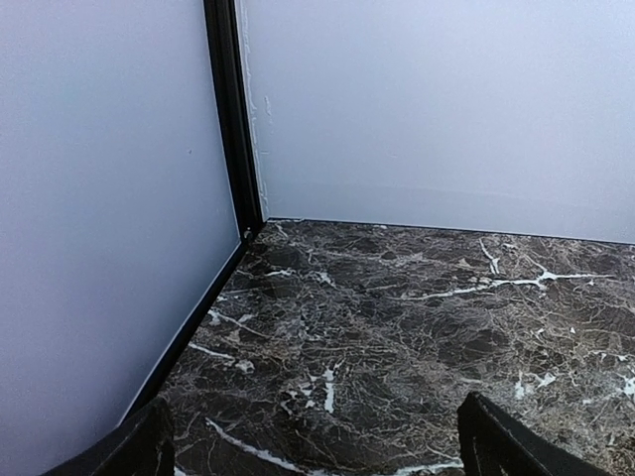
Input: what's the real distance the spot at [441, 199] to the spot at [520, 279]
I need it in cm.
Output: 15.5 cm.
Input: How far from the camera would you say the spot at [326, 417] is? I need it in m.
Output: 0.215 m.
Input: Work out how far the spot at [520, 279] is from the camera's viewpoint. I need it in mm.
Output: 317 mm.
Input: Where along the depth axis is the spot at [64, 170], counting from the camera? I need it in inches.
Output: 7.8 in.
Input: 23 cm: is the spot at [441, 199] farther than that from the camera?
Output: Yep.
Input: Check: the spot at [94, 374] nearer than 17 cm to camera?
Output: Nope.
